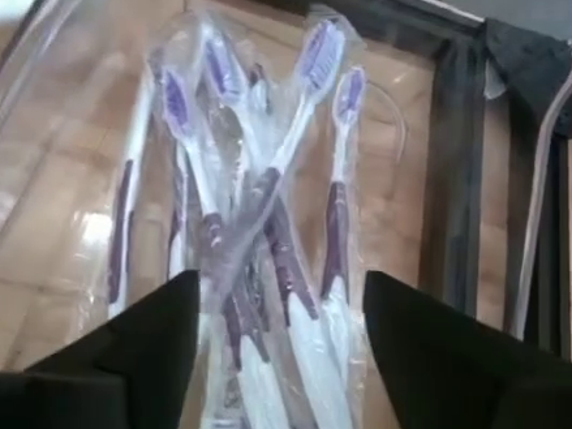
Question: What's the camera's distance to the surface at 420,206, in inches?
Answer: 9.3 in

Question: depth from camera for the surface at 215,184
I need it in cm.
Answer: 17.4 cm

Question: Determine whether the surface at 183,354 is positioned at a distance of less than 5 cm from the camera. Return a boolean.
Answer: false

